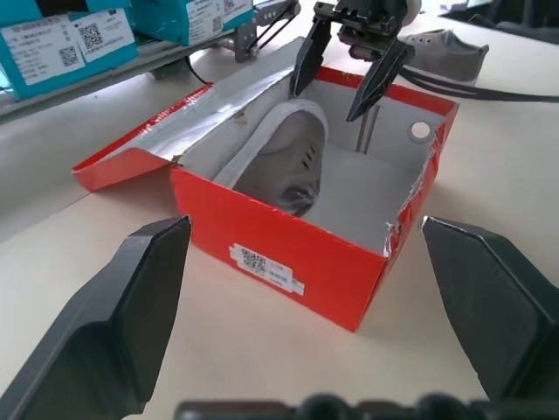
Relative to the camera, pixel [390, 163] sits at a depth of 0.360 meters.
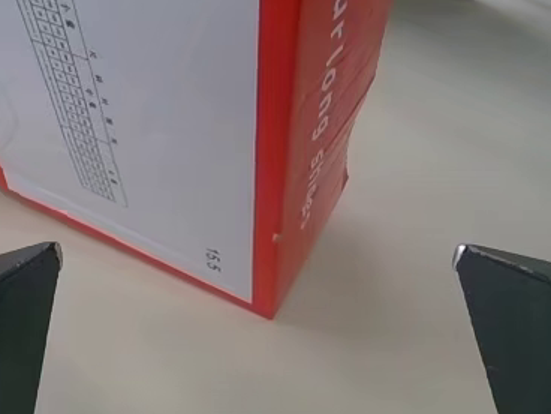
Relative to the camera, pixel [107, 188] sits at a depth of 0.212 meters.
